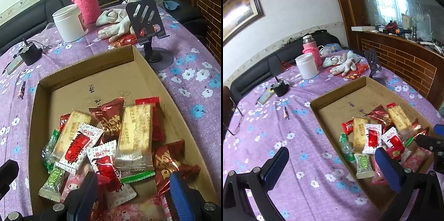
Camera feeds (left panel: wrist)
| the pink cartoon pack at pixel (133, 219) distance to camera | 14 cm |
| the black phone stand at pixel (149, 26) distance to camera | 26 cm |
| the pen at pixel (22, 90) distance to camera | 38 cm |
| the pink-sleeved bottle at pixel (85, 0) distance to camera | 45 cm |
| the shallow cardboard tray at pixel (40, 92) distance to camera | 31 cm |
